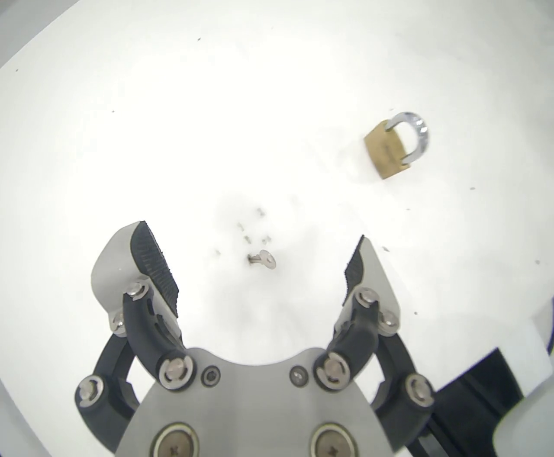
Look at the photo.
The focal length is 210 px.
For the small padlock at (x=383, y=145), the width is 3.9 centimeters.
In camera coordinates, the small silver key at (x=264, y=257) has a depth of 19.9 centimeters.
